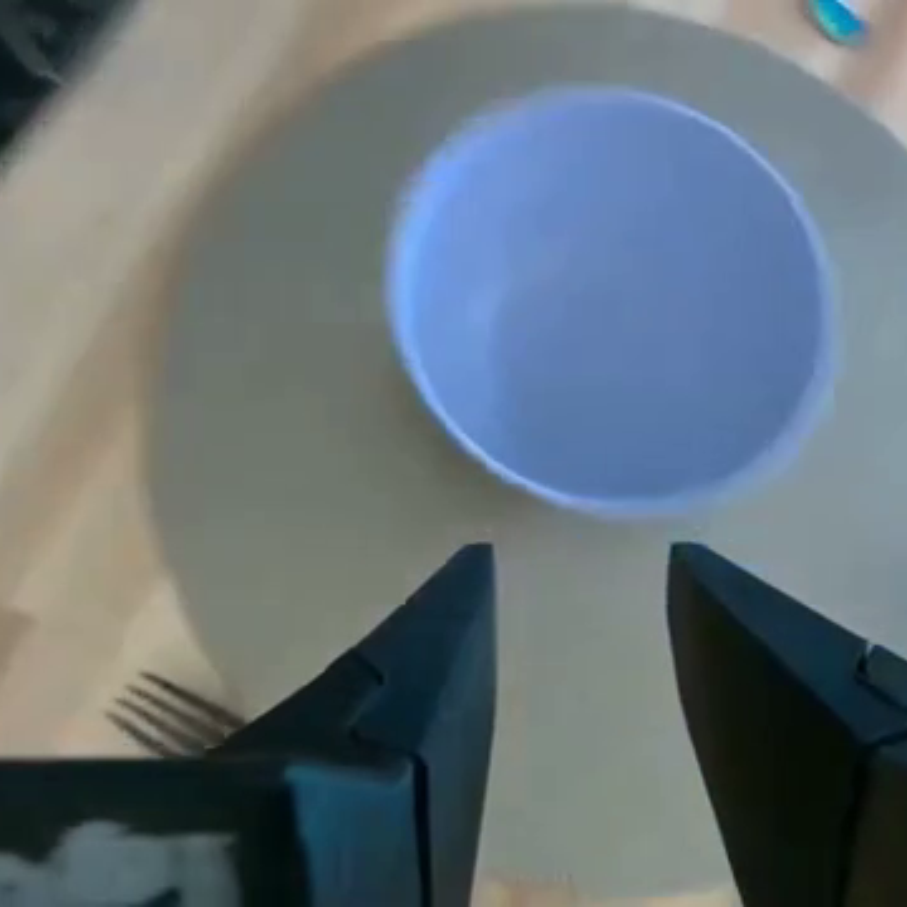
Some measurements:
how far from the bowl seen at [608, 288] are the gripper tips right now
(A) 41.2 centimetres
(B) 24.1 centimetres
B
